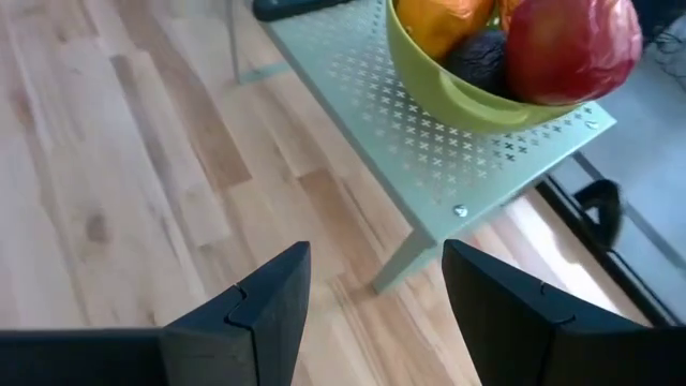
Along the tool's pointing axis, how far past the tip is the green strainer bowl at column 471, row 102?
about 10.2cm
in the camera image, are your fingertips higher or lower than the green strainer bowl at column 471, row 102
lower
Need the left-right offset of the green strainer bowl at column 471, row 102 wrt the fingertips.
right by 5.6cm
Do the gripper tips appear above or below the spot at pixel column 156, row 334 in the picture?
above
